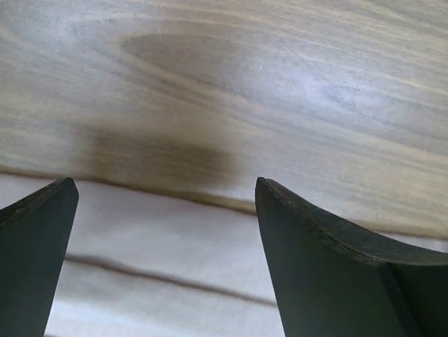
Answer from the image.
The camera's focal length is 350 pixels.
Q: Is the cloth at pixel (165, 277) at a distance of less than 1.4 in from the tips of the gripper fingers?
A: Nope
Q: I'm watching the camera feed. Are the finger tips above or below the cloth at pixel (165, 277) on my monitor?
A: Above
